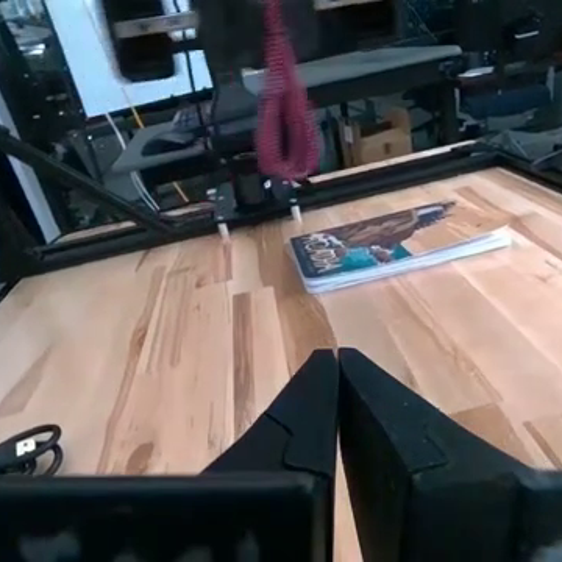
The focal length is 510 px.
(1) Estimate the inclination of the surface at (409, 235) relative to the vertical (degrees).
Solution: 86
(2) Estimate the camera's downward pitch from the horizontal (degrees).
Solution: 26
